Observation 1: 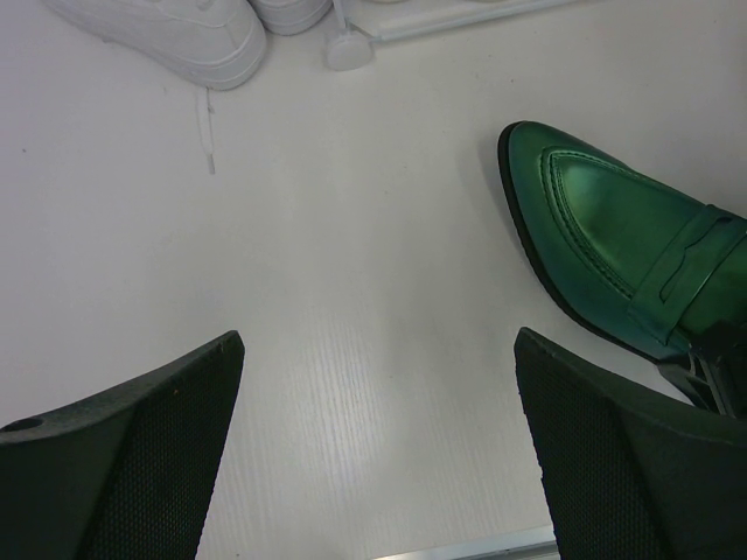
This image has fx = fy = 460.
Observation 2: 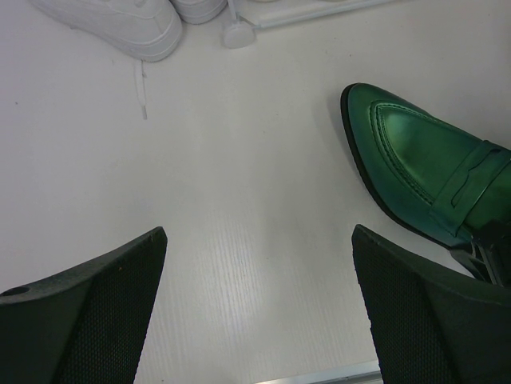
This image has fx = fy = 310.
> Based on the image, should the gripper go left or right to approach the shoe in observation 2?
Right
